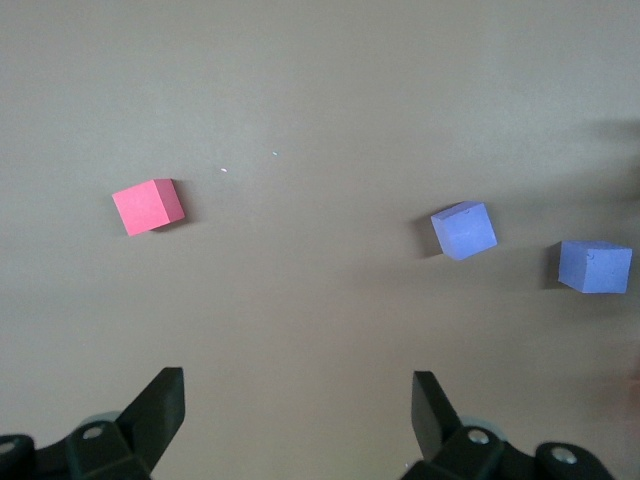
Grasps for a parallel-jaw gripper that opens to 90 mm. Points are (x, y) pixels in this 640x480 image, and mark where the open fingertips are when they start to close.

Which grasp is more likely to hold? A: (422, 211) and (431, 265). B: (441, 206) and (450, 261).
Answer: B

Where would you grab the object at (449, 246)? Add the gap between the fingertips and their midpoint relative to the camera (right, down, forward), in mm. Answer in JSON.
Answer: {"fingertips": [[433, 240], [488, 213]], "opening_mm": 86, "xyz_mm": [193, -24, 542]}

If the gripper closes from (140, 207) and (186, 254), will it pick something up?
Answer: No

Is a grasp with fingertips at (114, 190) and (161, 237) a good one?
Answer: Yes

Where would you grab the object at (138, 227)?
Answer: [[141, 179], [169, 230]]

